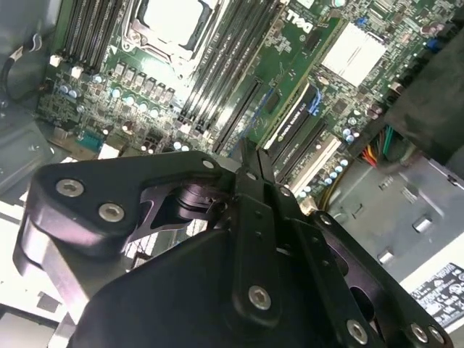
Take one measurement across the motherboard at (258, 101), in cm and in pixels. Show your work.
Real size ≈ 35.9 cm
Edges: (39, 101), (388, 101)
Apparent size = 388 - 39 = 349 px
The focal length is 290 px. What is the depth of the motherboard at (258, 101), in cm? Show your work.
Distance from the camera = focal length * real size / apparent size = 290 * 35.9 / 349 = 29.8 cm
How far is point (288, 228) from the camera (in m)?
0.11
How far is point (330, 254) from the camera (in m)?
0.09
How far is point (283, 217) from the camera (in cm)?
11.2
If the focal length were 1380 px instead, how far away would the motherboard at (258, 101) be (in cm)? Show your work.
Distance from the camera = focal length * real size / apparent size = 1380 * 35.9 / 349 = 142.0 cm
